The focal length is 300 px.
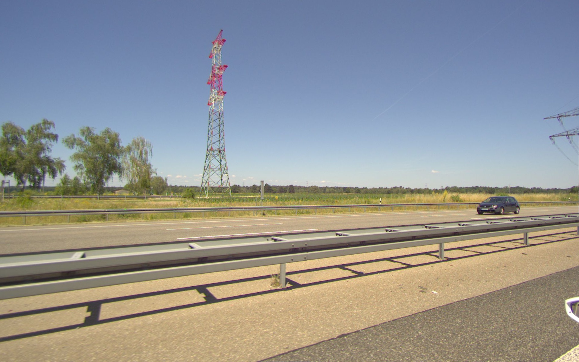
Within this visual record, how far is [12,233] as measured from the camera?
11572mm

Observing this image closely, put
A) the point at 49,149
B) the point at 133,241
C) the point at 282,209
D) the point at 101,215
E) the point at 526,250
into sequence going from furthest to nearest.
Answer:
1. the point at 49,149
2. the point at 282,209
3. the point at 101,215
4. the point at 133,241
5. the point at 526,250

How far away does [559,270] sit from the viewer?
17.6 ft

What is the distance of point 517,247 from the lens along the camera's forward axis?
24.9 feet

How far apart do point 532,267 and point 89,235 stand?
1279 cm

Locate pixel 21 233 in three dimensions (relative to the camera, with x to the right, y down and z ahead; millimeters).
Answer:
(-10539, 1884, 11593)

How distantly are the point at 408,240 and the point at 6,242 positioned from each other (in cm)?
1132

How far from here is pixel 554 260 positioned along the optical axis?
20.7 ft

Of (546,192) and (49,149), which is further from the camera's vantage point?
(546,192)

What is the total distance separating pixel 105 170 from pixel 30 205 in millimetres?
24164

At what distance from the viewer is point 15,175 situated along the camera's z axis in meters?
32.3

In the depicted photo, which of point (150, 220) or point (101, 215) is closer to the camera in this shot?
point (150, 220)

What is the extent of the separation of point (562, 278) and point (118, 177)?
170ft

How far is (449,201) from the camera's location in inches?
1442

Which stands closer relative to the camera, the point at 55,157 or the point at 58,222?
the point at 58,222

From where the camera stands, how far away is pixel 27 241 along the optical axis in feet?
30.5

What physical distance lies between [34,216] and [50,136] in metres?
23.0

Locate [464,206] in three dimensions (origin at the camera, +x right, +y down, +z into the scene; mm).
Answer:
(21784, 2790, 37359)

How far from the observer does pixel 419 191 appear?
1622 inches

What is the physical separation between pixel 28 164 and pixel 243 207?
26.5 meters

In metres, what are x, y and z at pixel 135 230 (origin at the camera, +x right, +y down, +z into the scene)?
(-6.50, 1.88, 12.38)

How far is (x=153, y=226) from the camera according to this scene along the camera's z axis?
14.1m

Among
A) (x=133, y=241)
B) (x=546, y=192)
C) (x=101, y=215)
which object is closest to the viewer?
(x=133, y=241)
